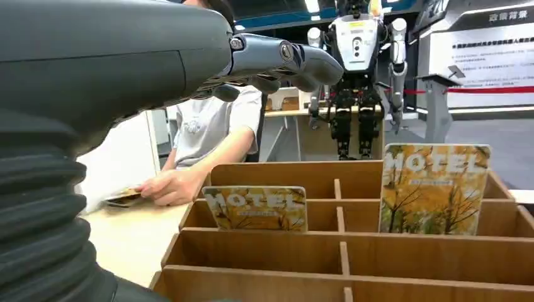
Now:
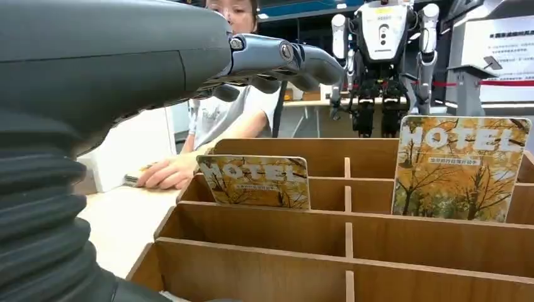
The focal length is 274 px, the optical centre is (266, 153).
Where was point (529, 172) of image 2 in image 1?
[494, 188]
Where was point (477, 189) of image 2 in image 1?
[451, 206]
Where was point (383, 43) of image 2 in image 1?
[356, 54]
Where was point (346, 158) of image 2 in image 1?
[336, 180]
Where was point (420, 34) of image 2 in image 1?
[391, 45]
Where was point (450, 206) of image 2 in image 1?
[429, 221]
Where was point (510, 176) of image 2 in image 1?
[477, 194]
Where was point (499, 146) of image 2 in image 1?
[467, 168]
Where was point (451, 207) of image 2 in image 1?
[430, 223]
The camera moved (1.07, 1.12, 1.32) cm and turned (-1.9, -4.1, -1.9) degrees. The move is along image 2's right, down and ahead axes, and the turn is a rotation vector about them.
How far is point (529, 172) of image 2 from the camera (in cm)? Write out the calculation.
Same point in image 1: (494, 188)
Lens distortion: small
Without the rotation = (494, 188) rotated by (1.9, 4.1, 1.9) degrees = (527, 189)
Parallax in y = 189 - 172 = 17 px
Pixels from centre = 189 - 153 = 36 px
Depth = (focal length * move down - pixels from centre * move ahead) / parallax = (274 * 1.12 - 36 * 1.32) / 17 = (306.88 - 47.52) / 17 = 259.36 / 17 = 15.3 cm
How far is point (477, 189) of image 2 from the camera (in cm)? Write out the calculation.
Same point in image 1: (451, 206)
Lens distortion: small
Without the rotation = (451, 206) rotated by (1.9, 4.1, 1.9) degrees = (478, 206)
Parallax in y = 206 - 189 = 17 px
Pixels from centre = 206 - 153 = 53 px
Depth = (focal length * move down - pixels from centre * move ahead) / parallax = (274 * 1.12 - 53 * 1.32) / 17 = (306.88 - 69.96) / 17 = 236.92 / 17 = 13.9 cm
